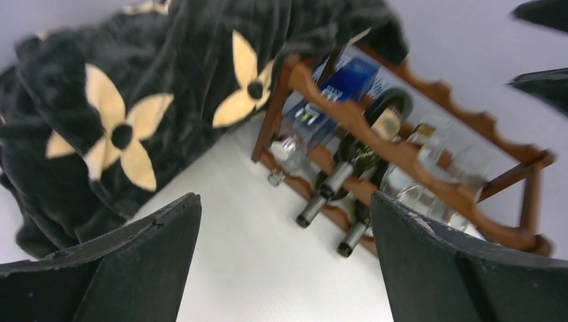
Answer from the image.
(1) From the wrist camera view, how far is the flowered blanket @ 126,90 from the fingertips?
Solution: Around 31.0cm to the flowered blanket @ 126,90.
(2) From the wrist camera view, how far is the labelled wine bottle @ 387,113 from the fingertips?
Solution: Around 44.0cm to the labelled wine bottle @ 387,113.
